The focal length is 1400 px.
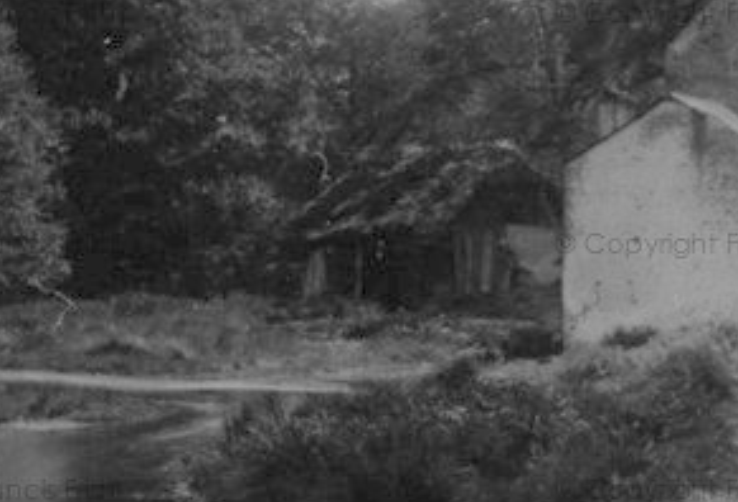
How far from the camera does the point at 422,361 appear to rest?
94.4 ft

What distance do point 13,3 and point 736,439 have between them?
28433 mm

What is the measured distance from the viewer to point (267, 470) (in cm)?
1637

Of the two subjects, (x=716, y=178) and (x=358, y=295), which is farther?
(x=358, y=295)

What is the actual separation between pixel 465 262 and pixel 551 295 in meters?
3.19

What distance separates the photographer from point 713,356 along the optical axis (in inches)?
733

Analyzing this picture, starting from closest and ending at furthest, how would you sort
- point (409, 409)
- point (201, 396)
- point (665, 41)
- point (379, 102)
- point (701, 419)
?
1. point (701, 419)
2. point (409, 409)
3. point (201, 396)
4. point (665, 41)
5. point (379, 102)

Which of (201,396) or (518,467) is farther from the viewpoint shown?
(201,396)

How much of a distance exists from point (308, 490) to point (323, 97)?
30286 mm

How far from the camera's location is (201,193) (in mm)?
39616

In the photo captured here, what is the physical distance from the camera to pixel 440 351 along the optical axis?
29.6 metres

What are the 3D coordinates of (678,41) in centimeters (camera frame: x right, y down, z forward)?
(717, -485, 3237)

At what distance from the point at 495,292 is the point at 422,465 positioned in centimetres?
2100

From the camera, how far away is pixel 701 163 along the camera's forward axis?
27.2 meters

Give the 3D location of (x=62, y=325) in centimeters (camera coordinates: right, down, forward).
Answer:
(-708, 173, 3234)

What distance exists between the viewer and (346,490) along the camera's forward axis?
15.1 m

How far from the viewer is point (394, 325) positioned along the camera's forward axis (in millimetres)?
33507

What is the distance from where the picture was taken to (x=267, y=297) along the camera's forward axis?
128 ft

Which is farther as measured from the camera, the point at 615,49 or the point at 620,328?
the point at 615,49

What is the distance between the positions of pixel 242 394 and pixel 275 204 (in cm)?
1647

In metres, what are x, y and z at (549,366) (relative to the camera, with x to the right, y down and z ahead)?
(2.91, 1.86, 22.60)

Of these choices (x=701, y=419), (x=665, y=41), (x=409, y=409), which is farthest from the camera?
(x=665, y=41)

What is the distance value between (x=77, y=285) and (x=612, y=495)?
94.1 ft
